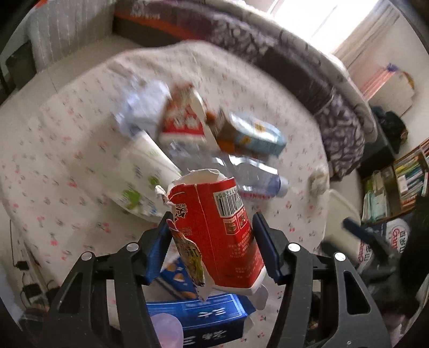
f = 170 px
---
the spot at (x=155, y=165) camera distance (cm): 14.9
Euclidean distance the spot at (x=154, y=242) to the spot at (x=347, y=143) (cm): 64.9
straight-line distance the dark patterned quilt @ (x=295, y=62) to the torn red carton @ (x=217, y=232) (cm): 59.3
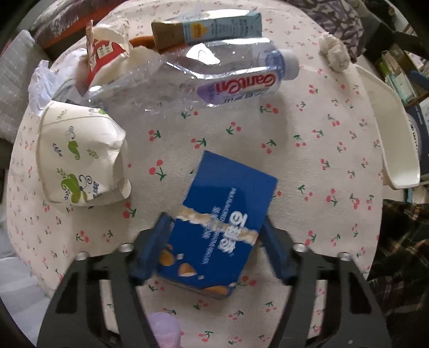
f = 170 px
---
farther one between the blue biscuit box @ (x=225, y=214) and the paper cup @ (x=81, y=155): blue biscuit box
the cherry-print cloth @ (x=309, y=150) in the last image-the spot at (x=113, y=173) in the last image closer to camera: spot at (x=113, y=173) in the last image
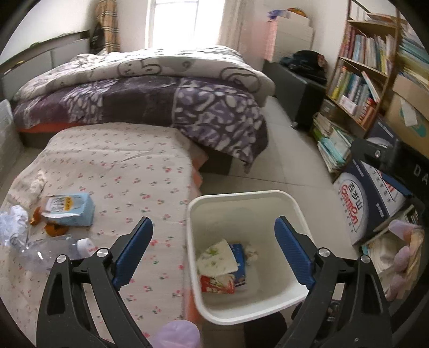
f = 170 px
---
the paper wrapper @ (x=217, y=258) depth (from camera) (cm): 32.4
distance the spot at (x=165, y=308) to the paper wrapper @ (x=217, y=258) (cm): 17.9
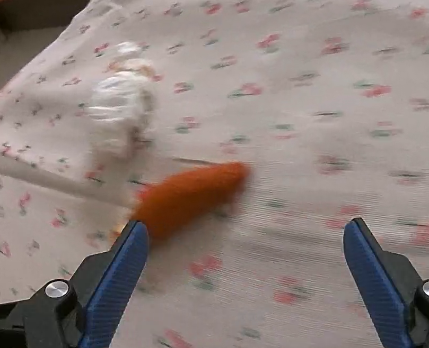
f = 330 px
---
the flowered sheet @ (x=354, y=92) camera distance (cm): 17.2
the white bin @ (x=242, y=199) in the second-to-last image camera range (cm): 31.5
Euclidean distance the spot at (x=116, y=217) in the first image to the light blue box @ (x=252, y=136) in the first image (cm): 22.2
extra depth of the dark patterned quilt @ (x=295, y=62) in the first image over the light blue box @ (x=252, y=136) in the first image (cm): 17.1
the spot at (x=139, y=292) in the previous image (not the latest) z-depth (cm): 16.9
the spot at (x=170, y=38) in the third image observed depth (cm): 176.3
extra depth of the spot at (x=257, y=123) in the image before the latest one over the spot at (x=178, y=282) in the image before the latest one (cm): 30.9
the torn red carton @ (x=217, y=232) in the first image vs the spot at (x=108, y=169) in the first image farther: spot at (x=108, y=169) in the first image
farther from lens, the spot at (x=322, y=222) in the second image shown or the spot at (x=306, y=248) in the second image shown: spot at (x=322, y=222) in the second image shown
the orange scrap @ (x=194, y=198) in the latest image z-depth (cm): 16.4
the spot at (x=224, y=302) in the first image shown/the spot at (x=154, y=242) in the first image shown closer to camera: spot at (x=154, y=242) in the first image shown
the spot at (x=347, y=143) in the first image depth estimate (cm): 44.5
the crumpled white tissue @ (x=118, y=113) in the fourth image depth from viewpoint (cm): 18.7
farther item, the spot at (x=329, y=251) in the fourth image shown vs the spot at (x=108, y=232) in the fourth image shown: spot at (x=108, y=232) in the fourth image shown
